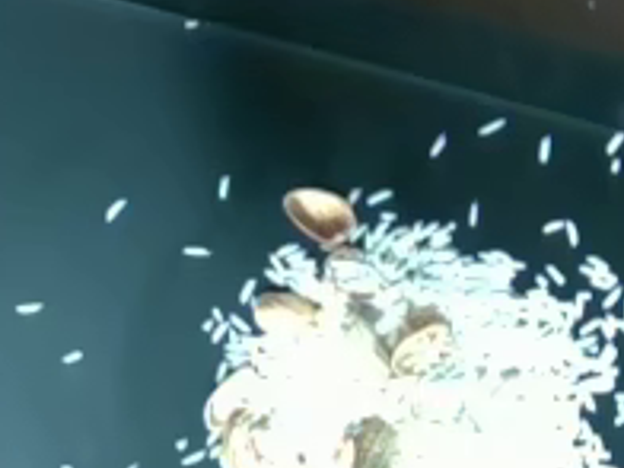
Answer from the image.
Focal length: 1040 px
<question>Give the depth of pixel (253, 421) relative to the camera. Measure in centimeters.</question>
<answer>Somewhere near 26.8 cm.</answer>
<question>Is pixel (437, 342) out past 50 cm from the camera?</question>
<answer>No.</answer>
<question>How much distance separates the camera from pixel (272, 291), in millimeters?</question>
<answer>Roughly 268 mm from the viewpoint.</answer>
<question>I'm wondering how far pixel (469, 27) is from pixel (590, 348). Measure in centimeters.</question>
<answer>My estimate is 9.1 cm.</answer>
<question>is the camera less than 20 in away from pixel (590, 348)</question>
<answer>Yes.</answer>
